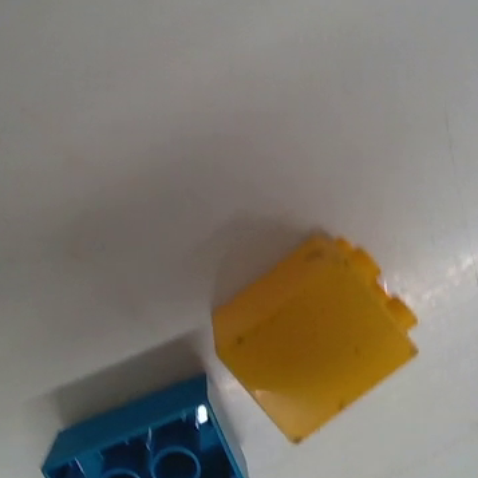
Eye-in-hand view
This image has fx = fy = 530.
### In the camera image, which side of the hand is the yellow lego at pixel (312, 335) on: right or left?
Right

### Pretend the robot grabs the yellow lego at pixel (312, 335) and brings it to the blue lego at pixel (154, 463). Does the gripper carry it left or right in the frame?
Left

### Does moving the gripper forward 0.07 metres result in the fingertips stopping short of the yellow lego at pixel (312, 335)? Write 1 for yes and 0 for no.
0

### Would a 0.01 metres forward shift leave the gripper's fingertips beyond the blue lego at pixel (154, 463)? Write 1 for yes and 0 for no.
0

### On the screen, to get to the blue lego at pixel (154, 463), which vertical direction does the yellow lego at pixel (312, 335) need to take?
Down

